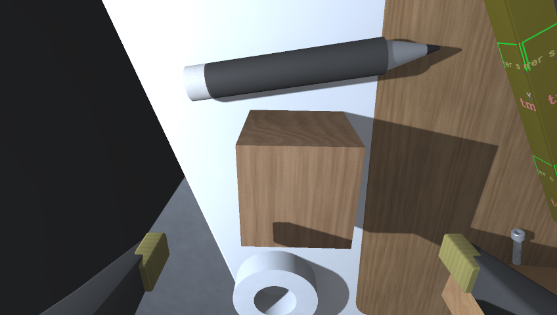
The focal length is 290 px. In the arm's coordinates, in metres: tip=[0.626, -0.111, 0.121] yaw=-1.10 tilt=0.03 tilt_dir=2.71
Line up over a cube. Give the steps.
Cube: pixel (298, 179)
Going straight down, the gripper lands at: (301, 204)
Offset right in the image ≈ -0.002 m
Offset up in the image ≈ 0.013 m
Image right, in the arm's axes = (cos(yaw), sin(yaw)) = (cos(-1.10), sin(-1.10)) = (0.454, -0.891)
Image up, in the arm's axes = (-sin(yaw), cos(yaw)) = (0.891, 0.454)
Move = offset right × image right + offset up × image up = -0.002 × (0.454, -0.891) + 0.013 × (0.891, 0.454) = (0.011, 0.008) m
New position = tip + move = (0.626, -0.111) + (0.011, 0.008) = (0.637, -0.103) m
Distance to move = √(0.011² + 0.008²) = 0.014 m
Lined up before the move (within 0.02 m)? 0.014 < 0.02, so yes
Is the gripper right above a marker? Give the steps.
Marker: pixel (299, 67)
Going straight down, the gripper lands at: (301, 204)
Offset right in the image ≈ -0.001 m
Offset up in the image ≈ 0.058 m
Image right, in the arm's axes = (cos(yaw), sin(yaw)) = (cos(-1.10), sin(-1.10)) = (0.454, -0.891)
Image up, in the arm's axes = (-sin(yaw), cos(yaw)) = (0.891, 0.454)
Move = offset right × image right + offset up × image up = -0.001 × (0.454, -0.891) + 0.058 × (0.891, 0.454) = (0.051, 0.027) m
New position = tip + move = (0.626, -0.111) + (0.051, 0.027) = (0.677, -0.084) m
Distance to move = √(0.051² + 0.027²) = 0.058 m
Lined up (within 0.02 m)? 0.058 ≥ 0.02, so no
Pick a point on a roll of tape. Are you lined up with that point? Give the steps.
Roll of tape: pixel (275, 274)
Going straight down, the gripper lands at: (301, 204)
Offset right in the image ≈ -0.014 m
Offset up in the image ≈ -0.084 m
Image right, in the arm's axes = (cos(yaw), sin(yaw)) = (cos(-1.10), sin(-1.10)) = (0.454, -0.891)
Image up, in the arm's axes = (-sin(yaw), cos(yaw)) = (0.891, 0.454)
Move = offset right × image right + offset up × image up = -0.014 × (0.454, -0.891) + (-0.084) × (0.891, 0.454) = (-0.081, -0.026) m
New position = tip + move = (0.626, -0.111) + (-0.081, -0.026) = (0.545, -0.137) m
Distance to move = √((-0.081)² + (-0.026)²) = 0.085 m
Lined up (within 0.02 m)? 0.085 ≥ 0.02, so no
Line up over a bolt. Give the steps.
Bolt: pixel (517, 245)
Going straight down, the gripper lands at: (301, 204)
Offset right in the image ≈ 0.156 m
Offset up in the image ≈ -0.065 m
Image right, in the arm's axes = (cos(yaw), sin(yaw)) = (cos(-1.10), sin(-1.10)) = (0.454, -0.891)
Image up, in the arm's axes = (-sin(yaw), cos(yaw)) = (0.891, 0.454)
Move = offset right × image right + offset up × image up = 0.156 × (0.454, -0.891) + (-0.065) × (0.891, 0.454) = (0.013, -0.169) m
New position = tip + move = (0.626, -0.111) + (0.013, -0.169) = (0.639, -0.280) m
Distance to move = √(0.013² + (-0.169)²) = 0.169 m
Lined up before the move (within 0.02 m)? 0.169 ≥ 0.02, so no
